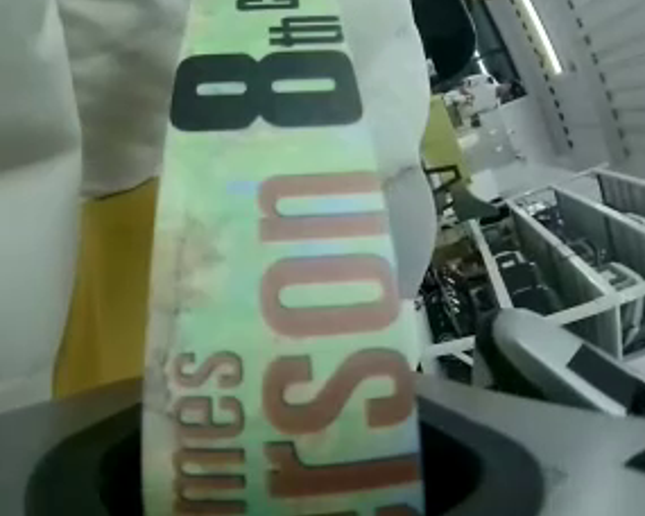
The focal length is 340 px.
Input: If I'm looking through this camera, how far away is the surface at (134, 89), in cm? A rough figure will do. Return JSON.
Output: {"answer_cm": 21}
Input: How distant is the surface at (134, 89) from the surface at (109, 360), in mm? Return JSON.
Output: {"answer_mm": 216}
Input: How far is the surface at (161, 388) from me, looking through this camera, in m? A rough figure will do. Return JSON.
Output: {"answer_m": 0.07}
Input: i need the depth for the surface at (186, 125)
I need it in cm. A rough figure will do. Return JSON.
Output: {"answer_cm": 9}
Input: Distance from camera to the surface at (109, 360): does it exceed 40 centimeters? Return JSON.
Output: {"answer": false}
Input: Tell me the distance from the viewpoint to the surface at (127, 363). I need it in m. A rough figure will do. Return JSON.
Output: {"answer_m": 0.26}
